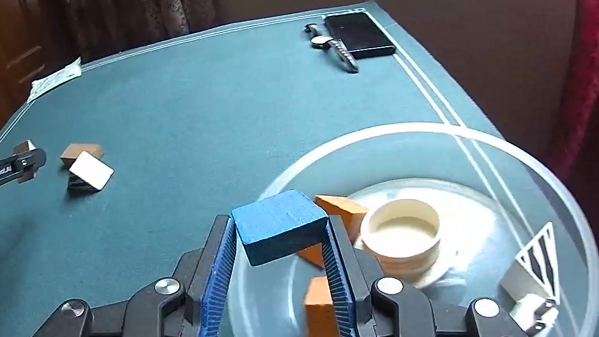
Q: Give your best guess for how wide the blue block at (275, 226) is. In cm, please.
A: Approximately 3.2 cm.
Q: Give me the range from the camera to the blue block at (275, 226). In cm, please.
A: Approximately 11.5 cm.
